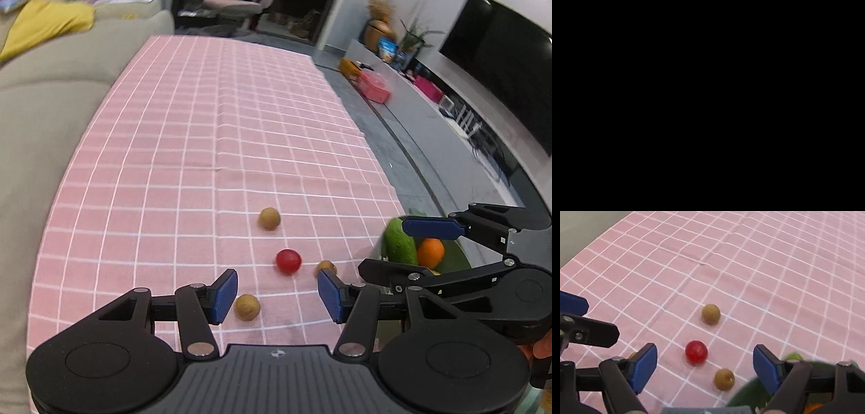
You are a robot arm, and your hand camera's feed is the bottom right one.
<question>How wide is the red fruit at (696, 352) where the fingers would close on it?</question>
<answer>approx. 29 millimeters</answer>
<question>depth from camera for the red fruit at (696, 352)</question>
<answer>approx. 284 millimeters</answer>
